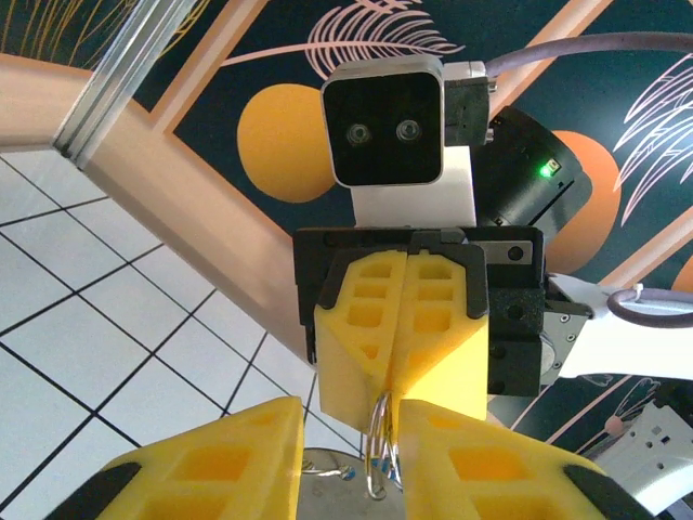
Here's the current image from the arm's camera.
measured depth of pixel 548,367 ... 0.259 metres
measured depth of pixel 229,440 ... 0.072 metres
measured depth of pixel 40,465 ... 0.304 metres
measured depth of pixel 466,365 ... 0.112 metres
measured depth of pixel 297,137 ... 0.651 metres
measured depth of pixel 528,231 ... 0.171 metres
